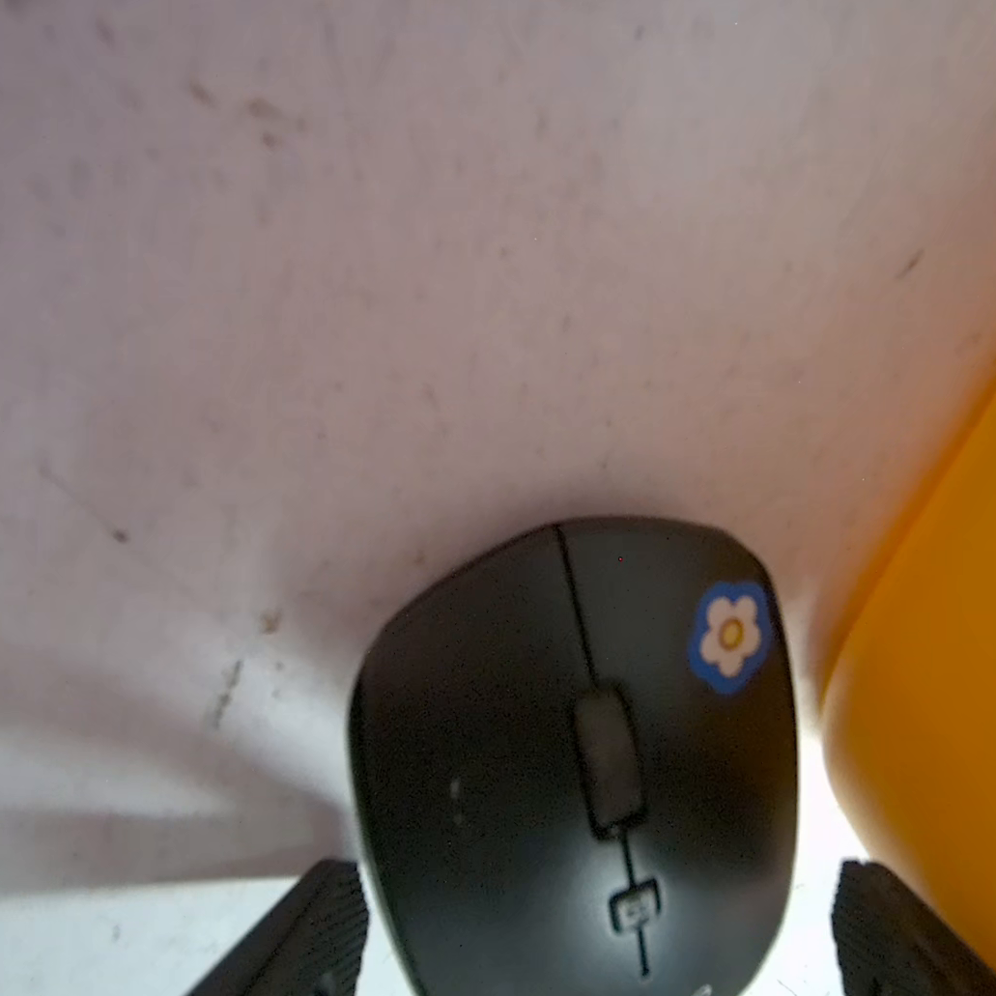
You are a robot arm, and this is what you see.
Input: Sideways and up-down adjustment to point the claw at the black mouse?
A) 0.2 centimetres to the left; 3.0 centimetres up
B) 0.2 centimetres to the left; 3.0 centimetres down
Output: A
